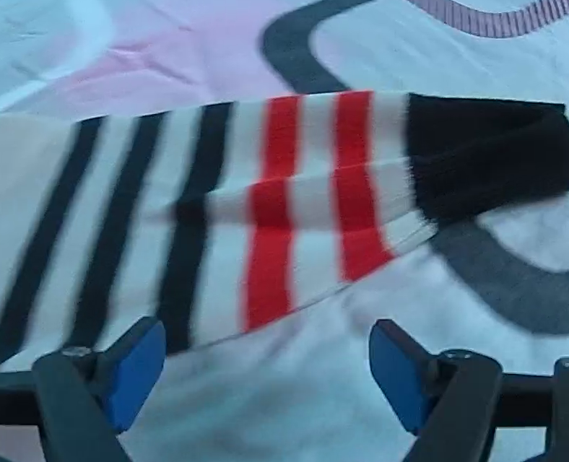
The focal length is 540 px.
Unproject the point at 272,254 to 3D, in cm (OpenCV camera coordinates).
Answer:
(-0.5, 1.0, 22.4)

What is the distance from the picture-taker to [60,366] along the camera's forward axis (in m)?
0.089

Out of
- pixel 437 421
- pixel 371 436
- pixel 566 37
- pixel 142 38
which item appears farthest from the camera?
pixel 142 38

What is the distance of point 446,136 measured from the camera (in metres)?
0.234

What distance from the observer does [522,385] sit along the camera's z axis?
8.8 centimetres

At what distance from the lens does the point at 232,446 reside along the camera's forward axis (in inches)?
7.03

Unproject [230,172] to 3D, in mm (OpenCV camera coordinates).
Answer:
(-26, -28, 254)

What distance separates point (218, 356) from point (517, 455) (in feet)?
0.376

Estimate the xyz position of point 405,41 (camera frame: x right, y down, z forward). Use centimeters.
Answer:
(7.5, -11.7, 31.2)

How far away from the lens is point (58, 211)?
0.826 ft

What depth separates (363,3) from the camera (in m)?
0.343

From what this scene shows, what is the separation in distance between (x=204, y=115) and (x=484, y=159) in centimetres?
14.6

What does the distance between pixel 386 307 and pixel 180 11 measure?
0.271m

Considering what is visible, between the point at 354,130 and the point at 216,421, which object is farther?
the point at 354,130

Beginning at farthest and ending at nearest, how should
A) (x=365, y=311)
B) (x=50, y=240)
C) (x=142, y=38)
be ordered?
1. (x=142, y=38)
2. (x=50, y=240)
3. (x=365, y=311)

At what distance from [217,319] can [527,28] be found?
10.47 inches

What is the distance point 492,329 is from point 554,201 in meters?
0.074

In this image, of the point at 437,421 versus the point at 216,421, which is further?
the point at 216,421

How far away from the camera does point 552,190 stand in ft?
0.730

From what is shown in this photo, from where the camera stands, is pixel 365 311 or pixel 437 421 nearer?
pixel 437 421

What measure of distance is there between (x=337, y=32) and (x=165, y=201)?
0.164 meters

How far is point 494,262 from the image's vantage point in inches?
8.42

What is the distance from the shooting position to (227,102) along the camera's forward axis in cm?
28.3
